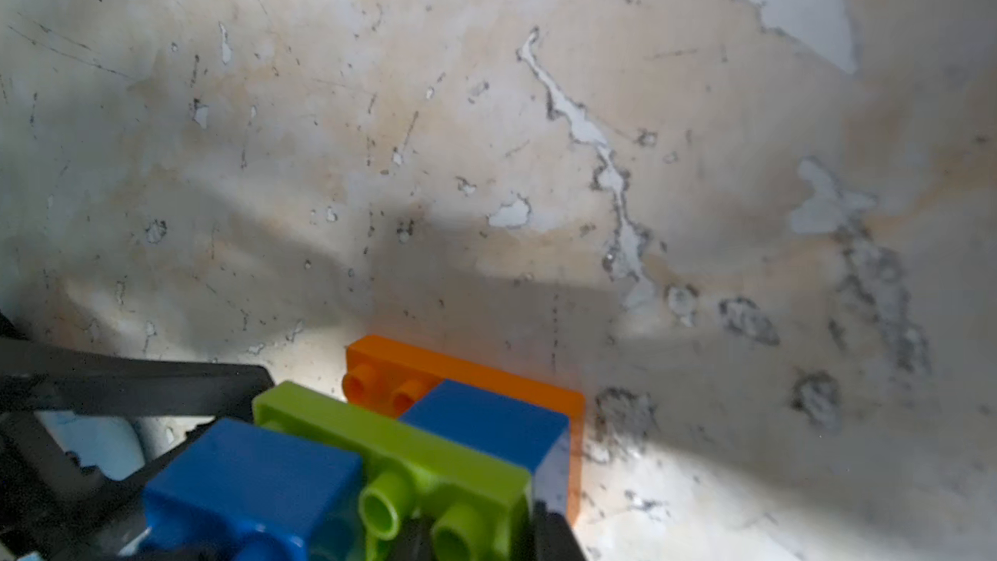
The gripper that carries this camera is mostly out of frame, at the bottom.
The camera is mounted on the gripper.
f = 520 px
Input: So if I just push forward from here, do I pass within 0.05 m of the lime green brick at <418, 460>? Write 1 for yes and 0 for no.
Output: 1
